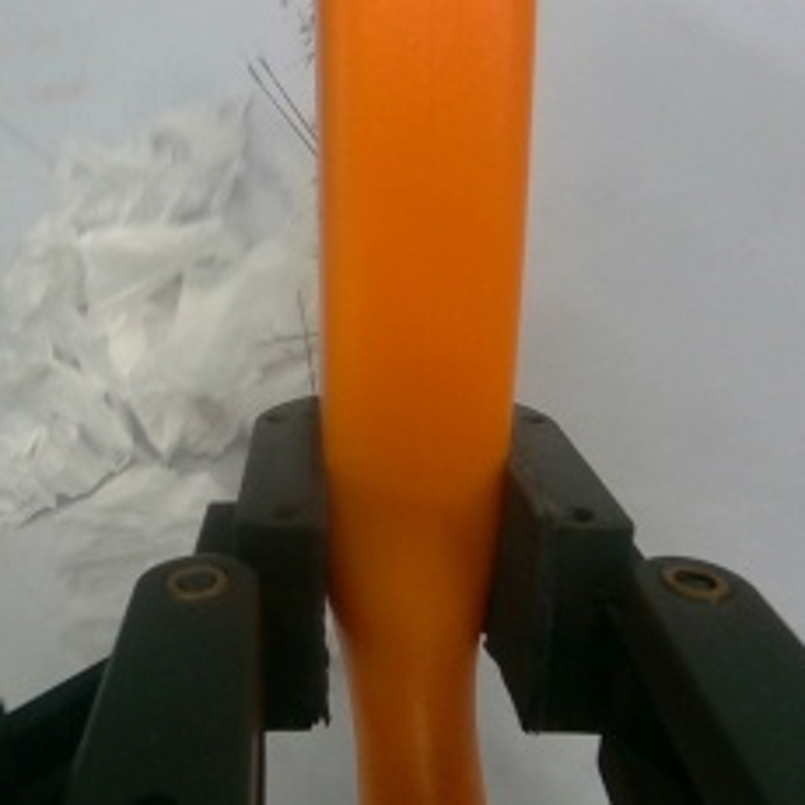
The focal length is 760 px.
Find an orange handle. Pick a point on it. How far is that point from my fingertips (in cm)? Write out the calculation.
Where the fingertips would meet: at (391, 463), depth ≈ 11.2 cm
Orange handle: at (428, 61), depth ≈ 7.7 cm
Forward = object depth − fingertip depth = 7.7 − 11.2 = -3.5 cm
Right of the fingertips ≈ 0.1 cm
Down from the fingertips ≈ -4.3 cm
Total distance = √(forward² + right² + down²) = √((-3.5)² + 0.1² + (-4.3)²) = 5.5 cm
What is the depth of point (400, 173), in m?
0.079
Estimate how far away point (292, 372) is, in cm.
19.9
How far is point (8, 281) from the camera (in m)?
0.229
